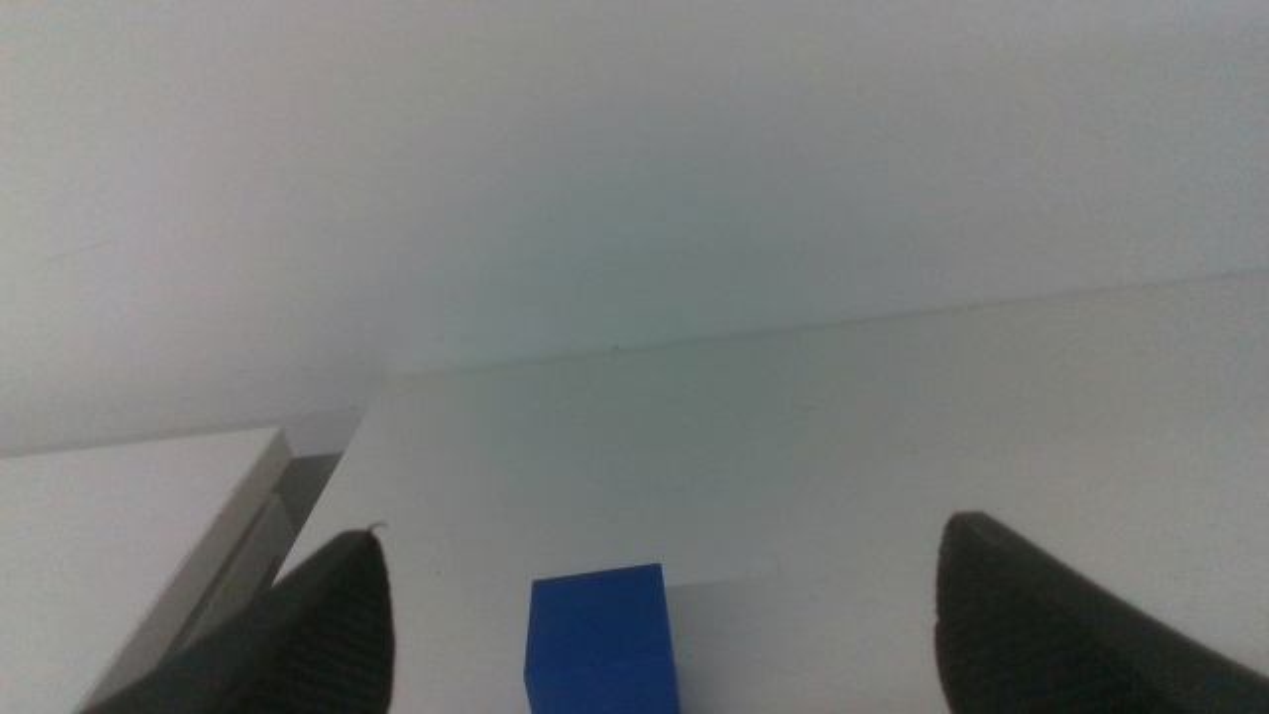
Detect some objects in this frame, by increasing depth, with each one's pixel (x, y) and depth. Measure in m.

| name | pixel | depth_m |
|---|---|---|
| blue cube | [601, 641] | 0.311 |
| white drawer cabinet | [108, 554] | 0.496 |

